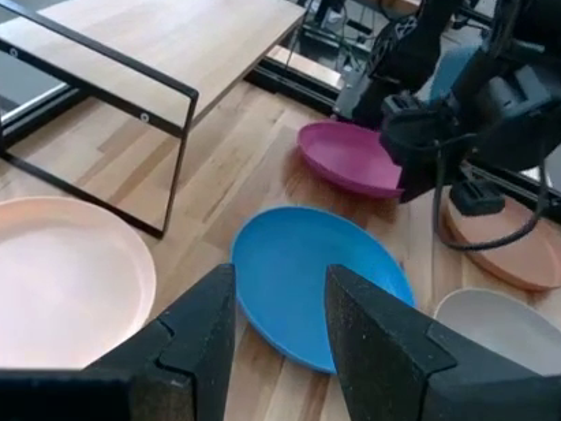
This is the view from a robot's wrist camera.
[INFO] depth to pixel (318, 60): 231.5 cm
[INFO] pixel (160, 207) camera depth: 48.5 cm
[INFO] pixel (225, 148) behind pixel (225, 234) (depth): 11.3 cm
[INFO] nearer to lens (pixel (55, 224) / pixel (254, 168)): Pixel (55, 224)
